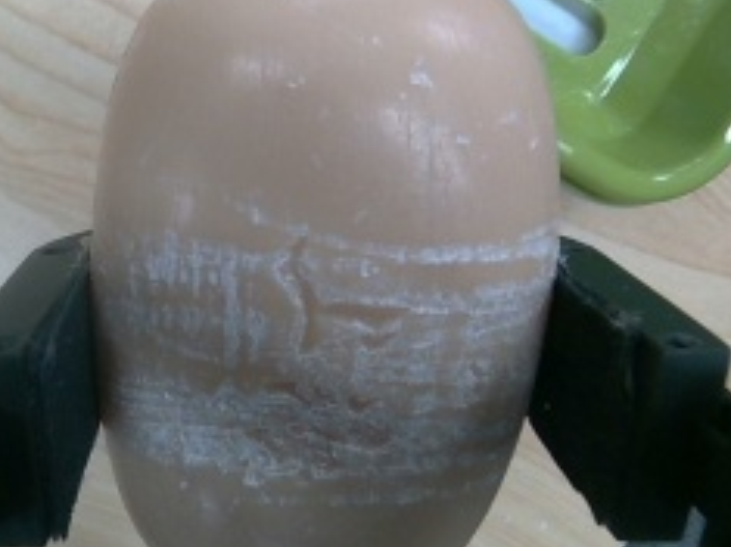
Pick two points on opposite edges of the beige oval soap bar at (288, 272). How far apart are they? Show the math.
Real span ≈ 5.4 cm
Edges: (94, 261), (548, 289)
Span in pixels = √((548 - 94)² + (289 - 261)²) = 455 px
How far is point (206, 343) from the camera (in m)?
0.074
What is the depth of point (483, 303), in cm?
7.4
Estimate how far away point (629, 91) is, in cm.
15.3
